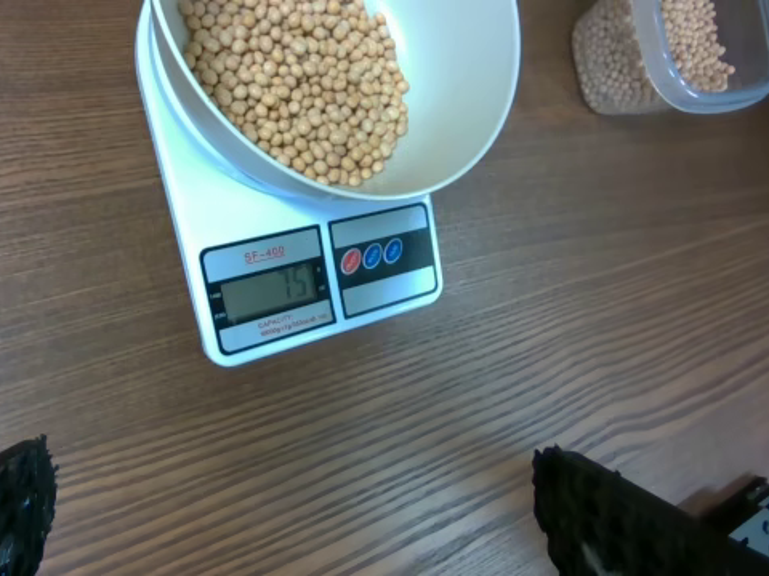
Is the scale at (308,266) positioned less than 10 inches from the arm's fingertips?
yes

Distance the end effector must still advance to come level with the bowl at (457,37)?
Estimated 8.6 inches.

what correction lines the end effector up with the bowl? horizontal and vertical
3.0 inches right and 2.8 inches up in the end effector's frame.

